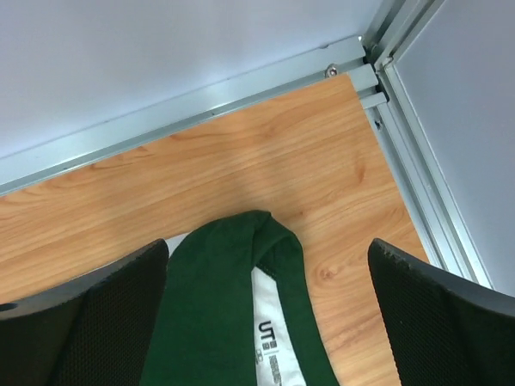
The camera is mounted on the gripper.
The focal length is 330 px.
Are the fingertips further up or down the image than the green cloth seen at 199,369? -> up
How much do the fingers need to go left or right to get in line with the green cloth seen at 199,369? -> left by 5.2 cm
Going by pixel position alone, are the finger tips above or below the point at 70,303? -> above
